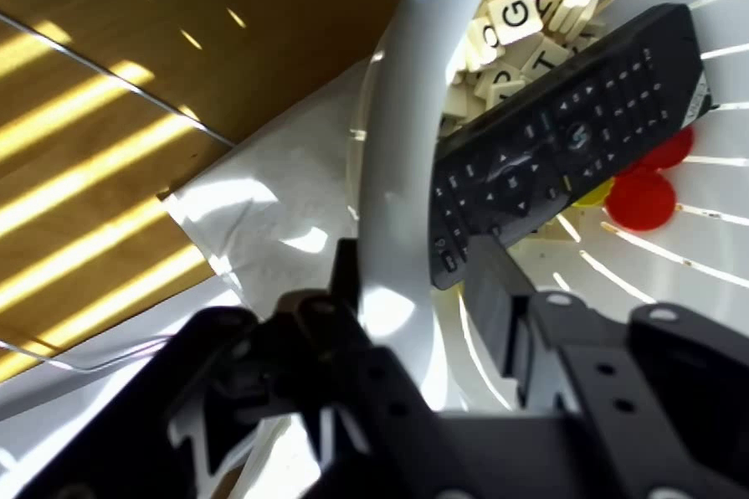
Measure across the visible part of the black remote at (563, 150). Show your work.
Physical span ≈ 5.4 cm
Edges: (523, 89), (590, 190)
Apparent span = √((590 − 523)² + (190 − 89)²) = 121 px
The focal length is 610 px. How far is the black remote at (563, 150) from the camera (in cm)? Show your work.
Depth = focal length × physical span / apparent span = 610 × 5.4 / 121 = 27.2 cm
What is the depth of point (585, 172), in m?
0.26
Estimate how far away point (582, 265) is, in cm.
30.5
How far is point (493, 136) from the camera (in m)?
0.24
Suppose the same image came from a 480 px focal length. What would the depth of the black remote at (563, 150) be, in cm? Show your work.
Depth = focal length × physical span / apparent span = 480 × 5.4 / 121 = 21.4 cm
